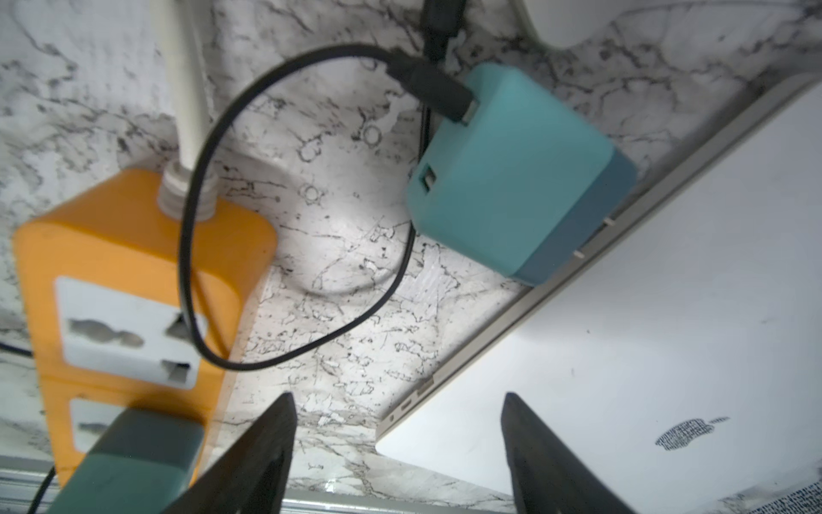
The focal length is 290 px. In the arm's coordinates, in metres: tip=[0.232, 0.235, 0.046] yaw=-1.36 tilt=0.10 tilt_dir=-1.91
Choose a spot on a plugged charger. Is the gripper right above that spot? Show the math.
Plugged charger: pixel (129, 458)
Spot straight below the gripper: (395, 324)
Gap right in the picture ≈ -0.079 m
Gap up in the picture ≈ 0.002 m
Picture right, in the arm's axes = (cos(yaw), sin(yaw)) = (cos(-1.36), sin(-1.36)) = (0.209, -0.978)
Picture up, in the arm's axes = (-sin(yaw), cos(yaw)) = (0.978, 0.209)
Move = gap right × picture right + gap up × picture up = -0.079 × (0.209, -0.978) + 0.002 × (0.978, 0.209) = (-0.015, 0.078) m
Target = tip + move = (0.232, 0.235) + (-0.015, 0.078) = (0.217, 0.313) m
Length of the move = √((-0.015)² + 0.078²) = 0.079 m
Lined up (within 0.02 m)? 0.079 ≥ 0.02, so no
